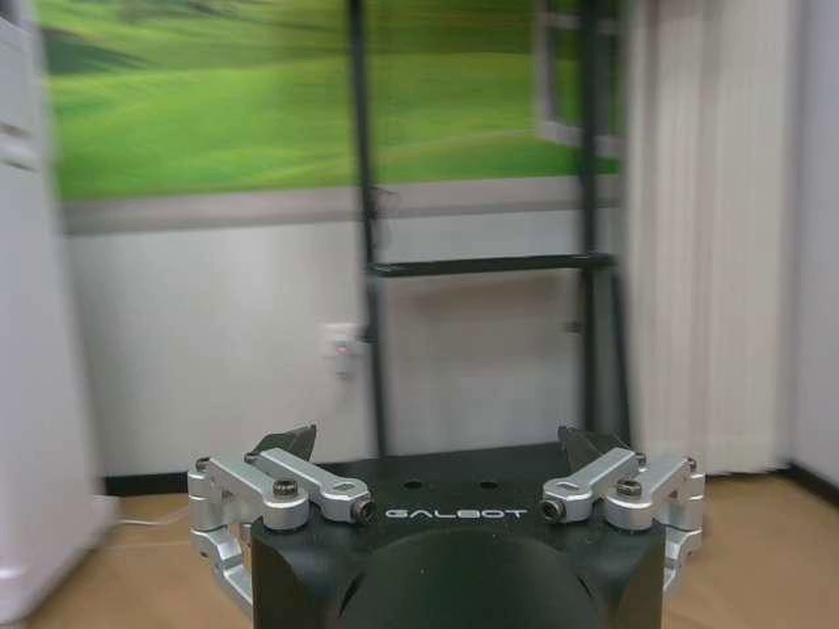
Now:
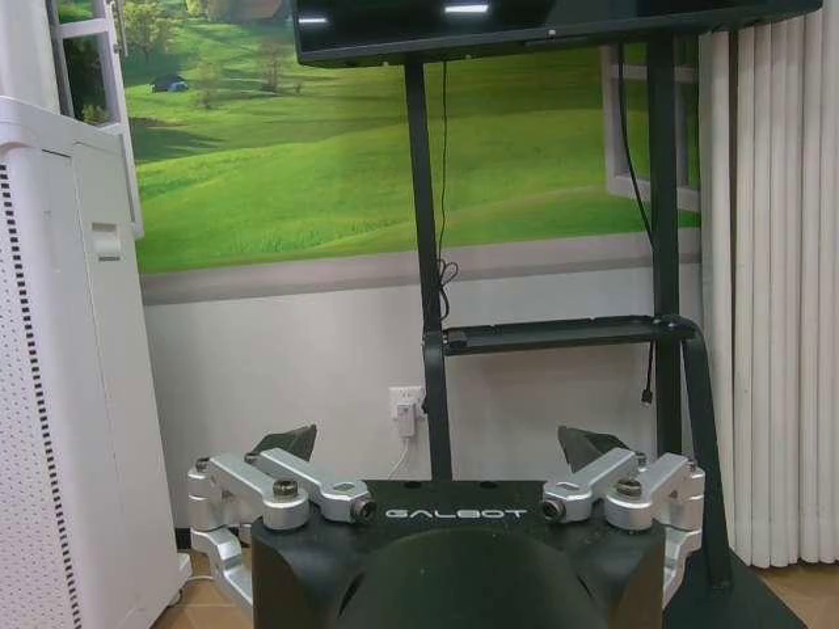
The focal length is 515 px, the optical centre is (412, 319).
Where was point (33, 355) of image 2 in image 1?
out of view
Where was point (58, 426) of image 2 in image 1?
out of view
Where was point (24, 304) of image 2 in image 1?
out of view
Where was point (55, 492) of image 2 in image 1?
out of view
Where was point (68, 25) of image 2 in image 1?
out of view
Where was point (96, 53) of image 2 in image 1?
out of view
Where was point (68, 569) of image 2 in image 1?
out of view
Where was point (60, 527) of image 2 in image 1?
out of view
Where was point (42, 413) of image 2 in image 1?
out of view
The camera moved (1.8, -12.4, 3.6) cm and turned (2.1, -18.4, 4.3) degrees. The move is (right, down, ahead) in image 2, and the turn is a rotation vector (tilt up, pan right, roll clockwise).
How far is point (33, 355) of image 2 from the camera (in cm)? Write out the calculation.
In image 1: out of view, so can't triangulate
Depth: about 83.0 cm
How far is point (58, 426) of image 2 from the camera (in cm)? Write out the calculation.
In image 1: out of view, so can't triangulate
Depth: about 85.1 cm
